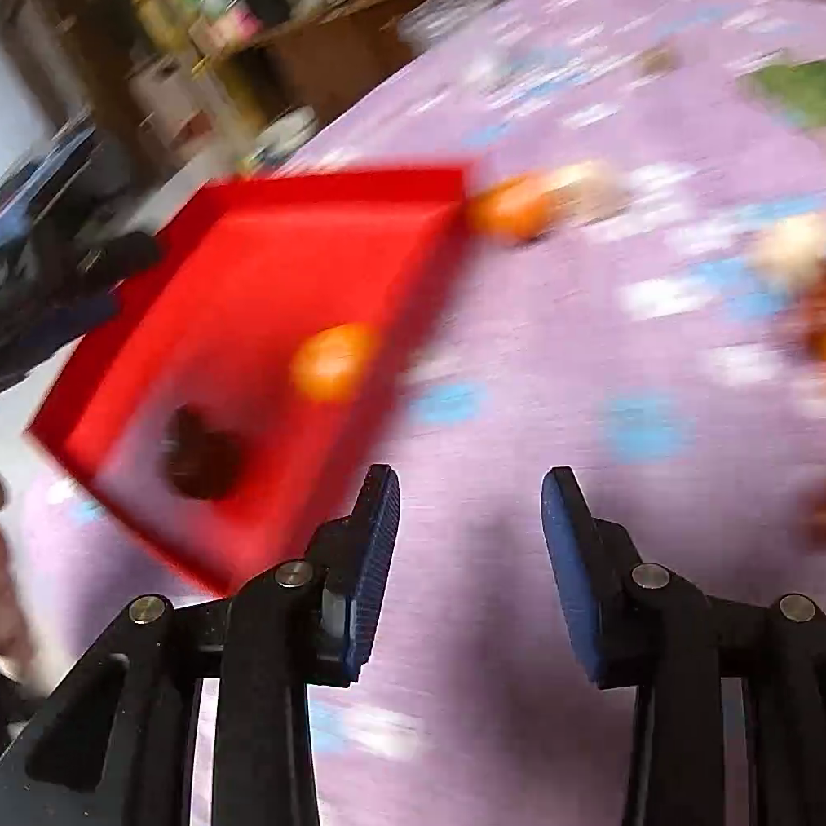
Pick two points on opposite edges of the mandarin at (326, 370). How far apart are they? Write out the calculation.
True span ≈ 3.5 cm
Edges: (312, 400), (349, 323)
Span in the image = √((349 − 312)² + (400 − 323)²) = 85 px
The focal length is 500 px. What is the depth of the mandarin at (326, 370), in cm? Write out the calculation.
Distance from the camera = focal length × true span ÷ span in the image = 500 × 3.5 ÷ 85 = 20.6 cm
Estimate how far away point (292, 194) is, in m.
0.313
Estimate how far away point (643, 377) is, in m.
0.183
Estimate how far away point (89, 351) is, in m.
0.267
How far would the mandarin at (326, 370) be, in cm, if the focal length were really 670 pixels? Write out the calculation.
Distance from the camera = focal length × true span ÷ span in the image = 670 × 3.5 ÷ 85 = 27.6 cm
